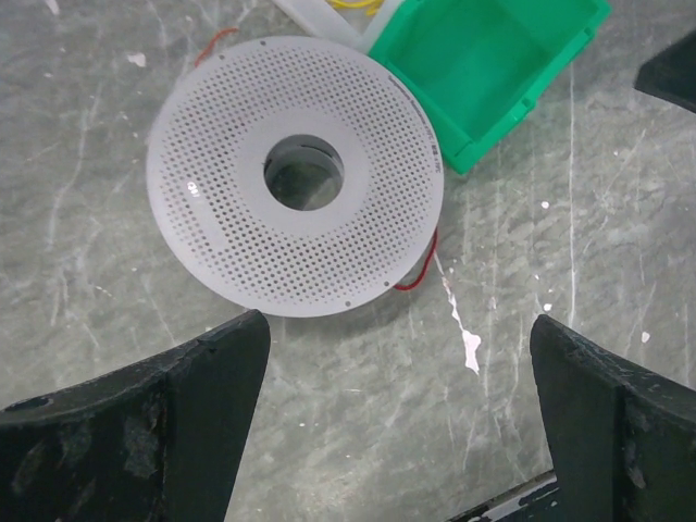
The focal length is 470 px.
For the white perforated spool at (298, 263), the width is 19.8cm.
